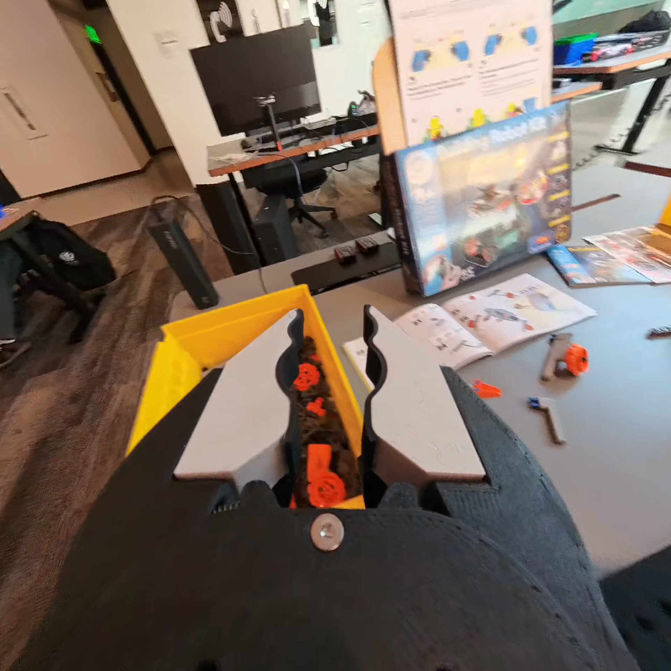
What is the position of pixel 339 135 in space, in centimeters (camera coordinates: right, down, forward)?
(1.9, -106.0, 149.4)

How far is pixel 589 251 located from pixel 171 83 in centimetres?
457.1

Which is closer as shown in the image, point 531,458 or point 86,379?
point 531,458

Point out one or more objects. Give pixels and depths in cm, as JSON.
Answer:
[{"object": "yellow bin", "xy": [225, 326], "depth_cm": 42.0}]

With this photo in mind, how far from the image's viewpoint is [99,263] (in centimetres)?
210.6

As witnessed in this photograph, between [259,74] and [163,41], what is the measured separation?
307.5 cm

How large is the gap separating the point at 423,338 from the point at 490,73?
1.540 ft

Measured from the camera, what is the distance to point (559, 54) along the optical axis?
2009mm

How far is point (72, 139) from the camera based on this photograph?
4.981 m

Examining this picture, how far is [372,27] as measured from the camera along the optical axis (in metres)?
3.515

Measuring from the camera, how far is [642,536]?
0.796ft

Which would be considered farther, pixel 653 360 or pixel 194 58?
pixel 194 58

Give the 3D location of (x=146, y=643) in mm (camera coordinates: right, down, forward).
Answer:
(-26, 43, 39)

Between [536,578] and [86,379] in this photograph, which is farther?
[86,379]

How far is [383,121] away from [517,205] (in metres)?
0.264

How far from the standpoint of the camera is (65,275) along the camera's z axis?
204.5 cm

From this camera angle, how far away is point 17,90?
4510mm

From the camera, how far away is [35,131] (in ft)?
15.608
